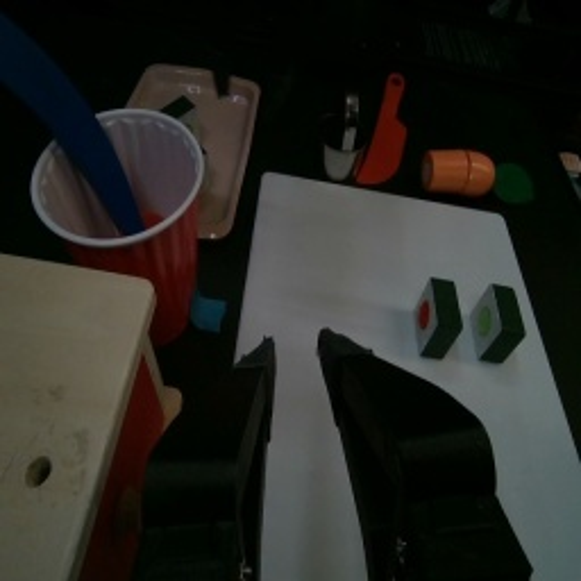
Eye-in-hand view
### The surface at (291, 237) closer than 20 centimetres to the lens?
No.

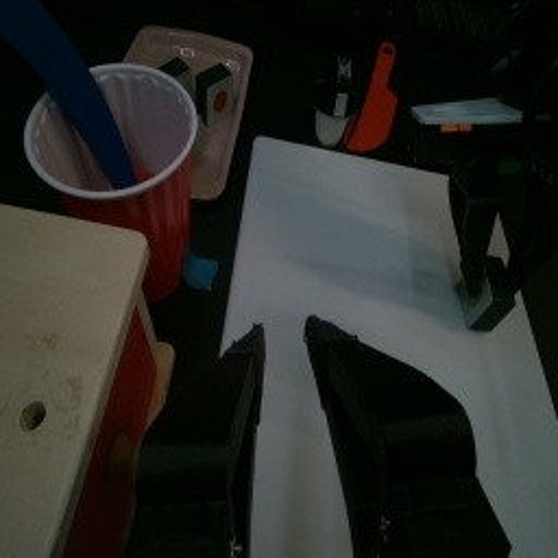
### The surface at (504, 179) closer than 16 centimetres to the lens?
No.

